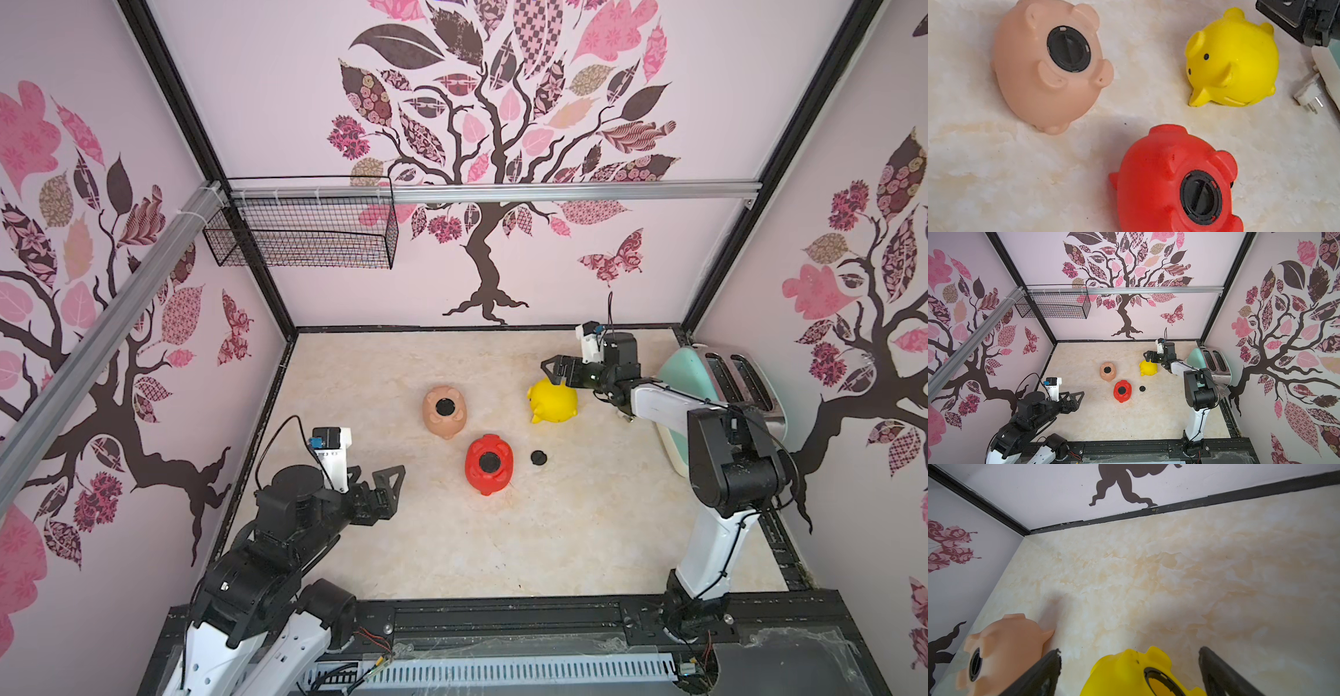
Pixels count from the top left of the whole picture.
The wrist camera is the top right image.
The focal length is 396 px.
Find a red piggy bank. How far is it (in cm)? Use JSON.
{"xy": [1175, 199], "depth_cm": 32.0}
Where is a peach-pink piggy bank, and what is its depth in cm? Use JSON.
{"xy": [1047, 64], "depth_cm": 33.6}
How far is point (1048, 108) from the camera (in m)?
0.357
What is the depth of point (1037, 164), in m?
0.393
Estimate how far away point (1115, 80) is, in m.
0.489
